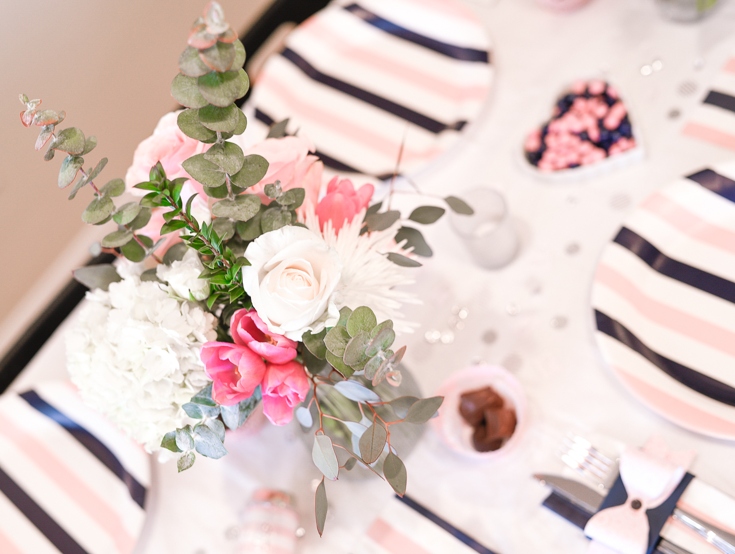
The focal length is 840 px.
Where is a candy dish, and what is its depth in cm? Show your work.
Pixel: (583, 134)
Endpoints: (522, 165), (630, 110)
Span in the image = √((630 - 522)² + (165 - 110)²) = 121 px
Physical span ≈ 12.6 cm
Depth = focal length · physical span / span in the image = 840 · 12.6 / 121 = 87.5 cm
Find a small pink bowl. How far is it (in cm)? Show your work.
Pixel: (457, 422)
Endpoints: (449, 448), (506, 370)
Span in the image = √((506 - 449)² + (448 - 370)²) = 97 px
Physical span ≈ 8.9 cm
Depth = focal length · physical span / span in the image = 840 · 8.9 / 97 = 77.1 cm
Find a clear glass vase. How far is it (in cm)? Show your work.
Pixel: (353, 414)
Endpoints: (301, 437), (420, 396)
Span in the image = √((420 - 301)² + (437 - 396)²) = 126 px
Physical span ≈ 10.7 cm
Depth = focal length · physical span / span in the image = 840 · 10.7 / 126 = 71.3 cm
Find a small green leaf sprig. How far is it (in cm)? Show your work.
Pixel: (351, 380)
Endpoints: (323, 530), (355, 310)
Span in the image = √((355 - 323)² + (530 - 310)²) = 222 px
Physical span ≈ 15.7 cm
Depth = focal length · physical span / span in the image = 840 · 15.7 / 222 = 59.4 cm
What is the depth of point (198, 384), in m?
0.620
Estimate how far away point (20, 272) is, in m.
1.272
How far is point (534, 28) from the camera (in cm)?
99.2
